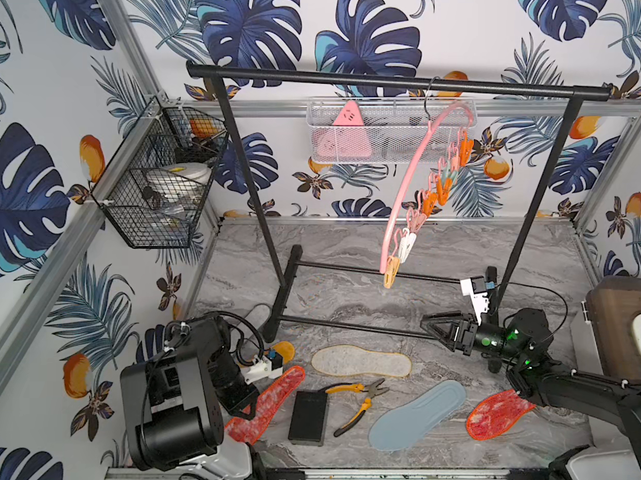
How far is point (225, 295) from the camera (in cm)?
106.1
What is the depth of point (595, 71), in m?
0.904
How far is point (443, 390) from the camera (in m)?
0.888
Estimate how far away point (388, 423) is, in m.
0.848
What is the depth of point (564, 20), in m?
0.816
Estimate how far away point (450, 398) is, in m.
0.876
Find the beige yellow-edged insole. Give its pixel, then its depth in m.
(336, 361), 0.930 m
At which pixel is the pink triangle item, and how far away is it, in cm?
(343, 139), 89.7 cm
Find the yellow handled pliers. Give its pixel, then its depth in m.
(374, 388), 0.884 m
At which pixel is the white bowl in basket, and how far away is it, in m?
(182, 182), 0.813 m
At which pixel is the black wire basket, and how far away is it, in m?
(151, 187), 0.855 m
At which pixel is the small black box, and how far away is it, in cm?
(306, 426), 80.8 cm
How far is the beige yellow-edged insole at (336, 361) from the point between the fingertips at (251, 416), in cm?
22.1
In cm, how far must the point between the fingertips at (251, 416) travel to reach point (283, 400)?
7.5
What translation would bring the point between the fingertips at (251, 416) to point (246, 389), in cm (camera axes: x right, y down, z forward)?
1.1, -8.0, -6.4
